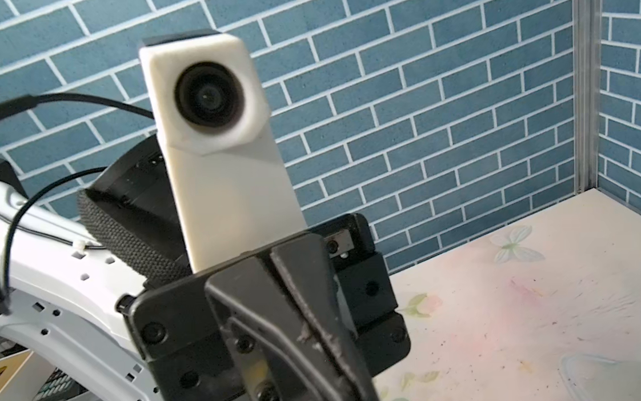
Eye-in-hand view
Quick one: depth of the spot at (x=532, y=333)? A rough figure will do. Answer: 51cm.
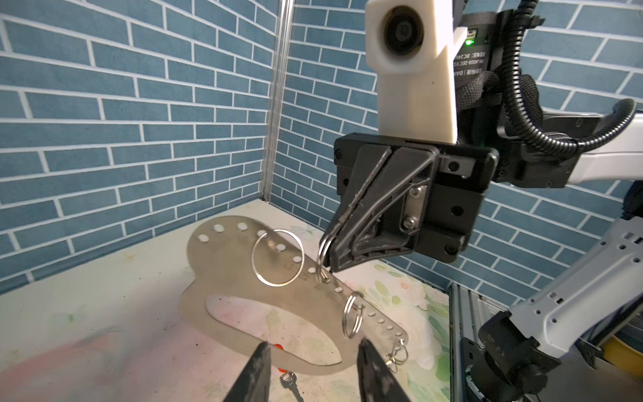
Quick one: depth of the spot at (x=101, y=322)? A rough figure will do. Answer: 38cm.
